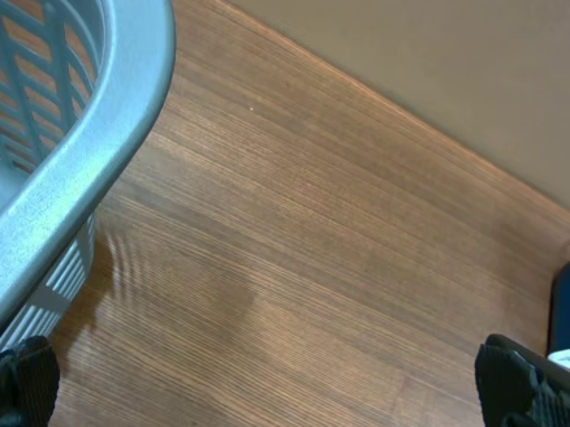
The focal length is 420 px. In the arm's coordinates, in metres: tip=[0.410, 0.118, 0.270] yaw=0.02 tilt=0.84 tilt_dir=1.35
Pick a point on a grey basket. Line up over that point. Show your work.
Grey basket: pixel (17, 132)
Going straight down, the gripper lands at: (181, 362)
Offset right in the image ≈ -0.127 m
Offset up in the image ≈ 0.145 m
Image right, in the arm's axes = (cos(yaw), sin(yaw)) = (cos(0.02), sin(0.02)) = (1.000, 0.020)
Image up, in the arm's axes = (-sin(yaw), cos(yaw)) = (-0.020, 1.000)
Move = offset right * image right + offset up * image up = -0.127 * (1.000, 0.020) + 0.145 * (-0.020, 1.000) = (-0.130, 0.142) m
Target = tip + move = (0.410, 0.118) + (-0.130, 0.142) = (0.280, 0.260) m
Length of the move = sqrt((-0.130)^2 + 0.142^2) = 0.193 m
Lined up to begin with (within 0.02 m)? 0.193 >= 0.02, so no
